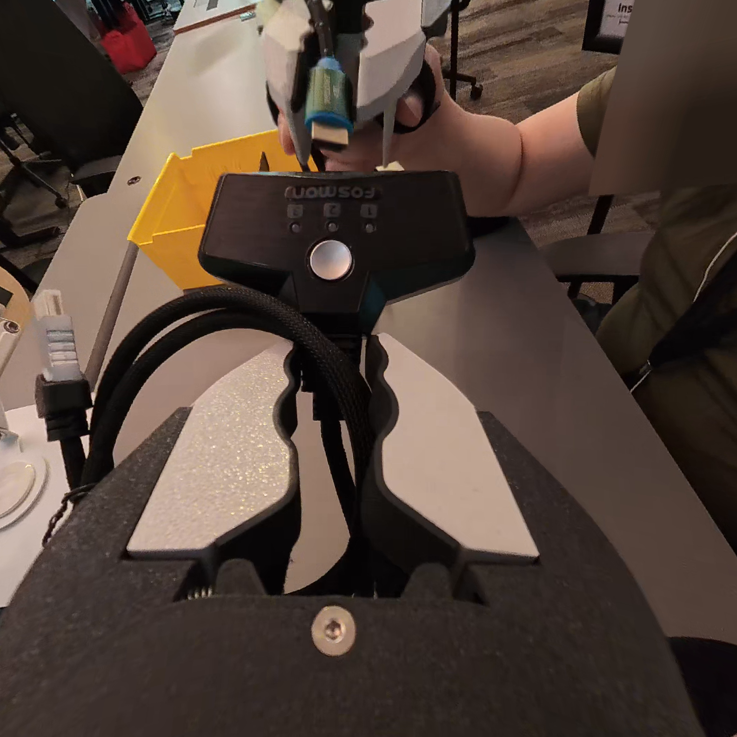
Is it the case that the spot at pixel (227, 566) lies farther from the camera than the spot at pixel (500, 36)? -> no
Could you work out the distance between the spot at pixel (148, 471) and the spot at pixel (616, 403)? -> 38.8 centimetres
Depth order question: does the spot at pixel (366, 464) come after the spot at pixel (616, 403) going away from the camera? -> no
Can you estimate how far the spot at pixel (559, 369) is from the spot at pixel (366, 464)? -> 33.2 centimetres
